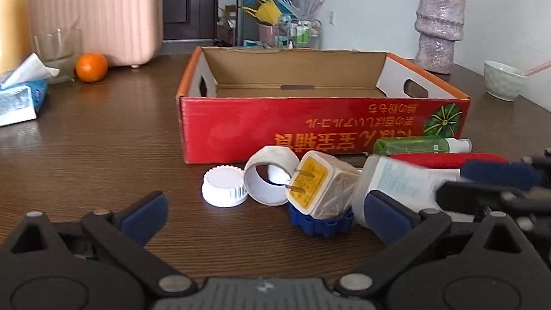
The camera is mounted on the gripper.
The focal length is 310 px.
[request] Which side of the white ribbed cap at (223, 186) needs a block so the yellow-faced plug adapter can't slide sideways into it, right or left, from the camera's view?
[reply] Right
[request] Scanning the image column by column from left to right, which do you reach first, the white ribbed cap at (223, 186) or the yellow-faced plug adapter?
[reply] The white ribbed cap
